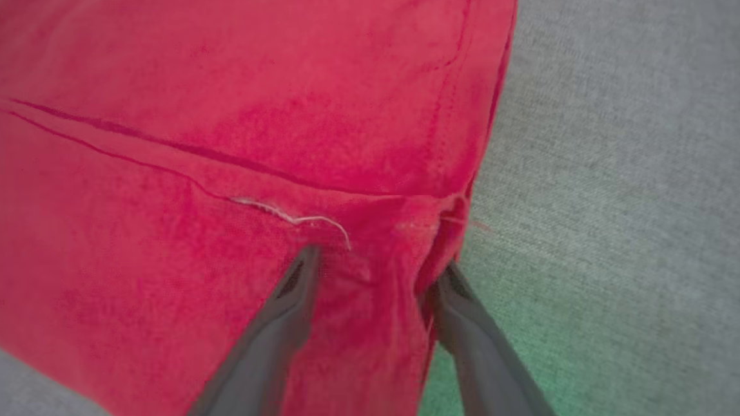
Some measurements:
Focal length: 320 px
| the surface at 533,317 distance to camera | 10cm |
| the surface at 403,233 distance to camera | 10cm |
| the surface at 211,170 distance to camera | 11cm |
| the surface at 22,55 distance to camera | 13cm |
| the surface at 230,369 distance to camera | 6cm |
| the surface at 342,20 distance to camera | 12cm |
